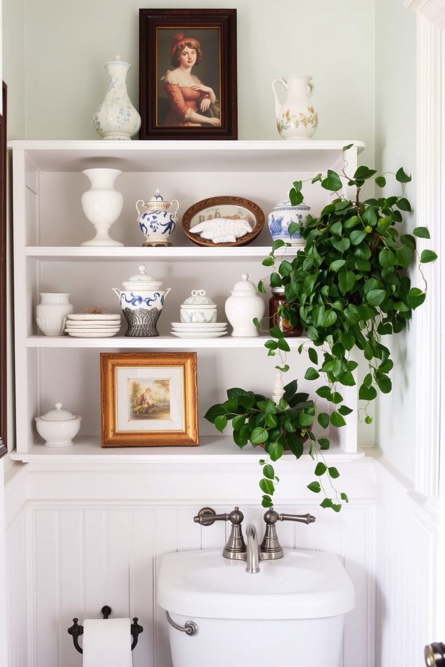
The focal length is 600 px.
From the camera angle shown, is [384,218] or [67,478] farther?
[67,478]

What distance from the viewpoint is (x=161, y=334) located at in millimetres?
1938

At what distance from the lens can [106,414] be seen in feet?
5.98

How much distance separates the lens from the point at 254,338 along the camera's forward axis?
174 cm

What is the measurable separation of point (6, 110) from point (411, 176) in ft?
3.53

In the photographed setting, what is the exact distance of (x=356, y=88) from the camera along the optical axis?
6.26 ft

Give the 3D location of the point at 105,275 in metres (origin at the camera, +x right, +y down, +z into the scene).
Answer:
(-0.38, -0.19, 1.95)

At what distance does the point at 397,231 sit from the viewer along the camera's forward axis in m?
1.56

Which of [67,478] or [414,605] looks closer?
[414,605]

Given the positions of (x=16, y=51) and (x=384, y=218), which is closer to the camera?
(x=384, y=218)

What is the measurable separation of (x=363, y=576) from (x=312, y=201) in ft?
3.93

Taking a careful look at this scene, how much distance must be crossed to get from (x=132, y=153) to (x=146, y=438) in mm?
845

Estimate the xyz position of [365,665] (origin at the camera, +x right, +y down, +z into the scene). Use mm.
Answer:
(446, 1034, 1865)

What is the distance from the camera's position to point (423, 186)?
55.3 inches

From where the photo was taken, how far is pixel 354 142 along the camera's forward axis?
5.50ft

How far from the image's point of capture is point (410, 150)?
1.52 m

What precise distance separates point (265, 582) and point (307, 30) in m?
1.69

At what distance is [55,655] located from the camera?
185 cm

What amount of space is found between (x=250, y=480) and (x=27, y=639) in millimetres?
823

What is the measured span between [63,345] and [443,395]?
1.03m

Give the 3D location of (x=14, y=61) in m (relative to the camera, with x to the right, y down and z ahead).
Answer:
(-0.61, -0.80, 1.76)
